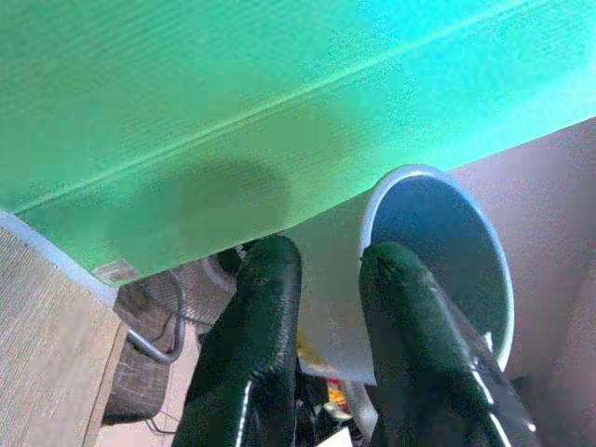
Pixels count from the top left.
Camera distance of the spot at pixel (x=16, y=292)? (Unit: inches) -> 8.4
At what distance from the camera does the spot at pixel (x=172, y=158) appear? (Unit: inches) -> 8.1
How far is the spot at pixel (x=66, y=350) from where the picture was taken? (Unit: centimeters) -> 23.2
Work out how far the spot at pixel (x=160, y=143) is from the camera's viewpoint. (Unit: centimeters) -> 19.7
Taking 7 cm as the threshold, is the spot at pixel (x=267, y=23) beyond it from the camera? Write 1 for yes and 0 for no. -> 1
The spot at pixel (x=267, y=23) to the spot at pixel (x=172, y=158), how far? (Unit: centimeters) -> 8.7
